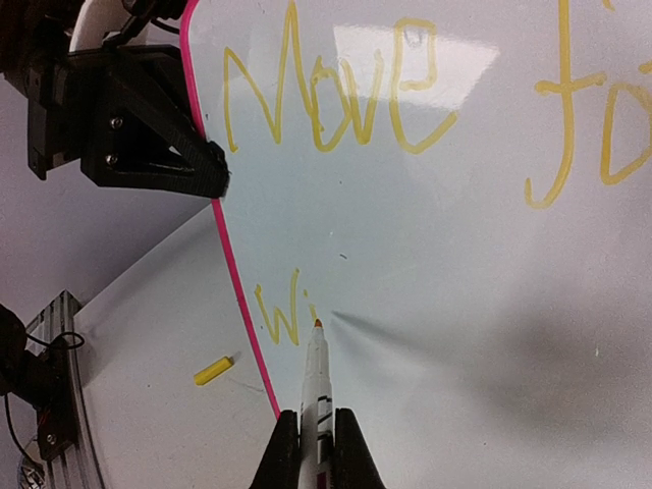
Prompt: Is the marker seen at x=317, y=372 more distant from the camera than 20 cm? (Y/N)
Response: N

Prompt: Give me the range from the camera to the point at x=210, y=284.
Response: Around 43.1 cm

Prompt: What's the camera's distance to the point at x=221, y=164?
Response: Around 15.4 cm

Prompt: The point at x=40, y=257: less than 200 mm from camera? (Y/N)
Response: N

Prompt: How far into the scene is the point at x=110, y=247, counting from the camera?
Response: Around 52.1 cm

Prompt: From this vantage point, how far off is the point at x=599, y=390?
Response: Around 9.8 cm

